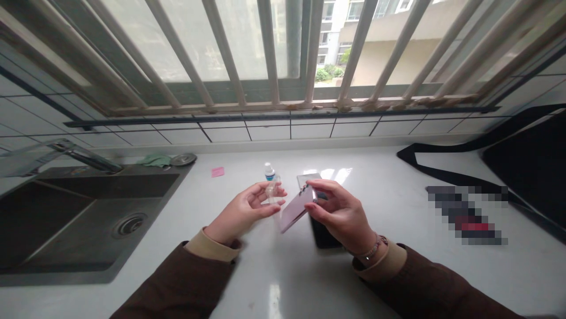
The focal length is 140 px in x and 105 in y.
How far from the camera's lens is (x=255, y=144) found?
0.544 meters

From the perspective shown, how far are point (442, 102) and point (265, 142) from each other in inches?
22.98

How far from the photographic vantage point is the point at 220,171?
0.492 metres

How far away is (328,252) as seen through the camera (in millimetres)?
285

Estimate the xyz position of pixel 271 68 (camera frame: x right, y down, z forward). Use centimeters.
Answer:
(-3.8, -30.3, 35.2)

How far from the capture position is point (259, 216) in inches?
9.15

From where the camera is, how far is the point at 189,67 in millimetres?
353

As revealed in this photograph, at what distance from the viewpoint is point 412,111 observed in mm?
454

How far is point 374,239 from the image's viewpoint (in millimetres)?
225

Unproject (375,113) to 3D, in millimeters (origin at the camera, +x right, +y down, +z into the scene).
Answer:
(282, -200, 456)

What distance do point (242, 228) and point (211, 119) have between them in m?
0.424

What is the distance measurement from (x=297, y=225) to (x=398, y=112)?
54.2cm

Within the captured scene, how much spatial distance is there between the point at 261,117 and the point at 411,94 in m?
0.461

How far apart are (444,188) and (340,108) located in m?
0.420

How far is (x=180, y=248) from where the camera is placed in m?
0.235

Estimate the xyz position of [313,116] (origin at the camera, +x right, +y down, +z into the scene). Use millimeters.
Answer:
(85, -188, 454)

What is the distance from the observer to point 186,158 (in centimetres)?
53.3
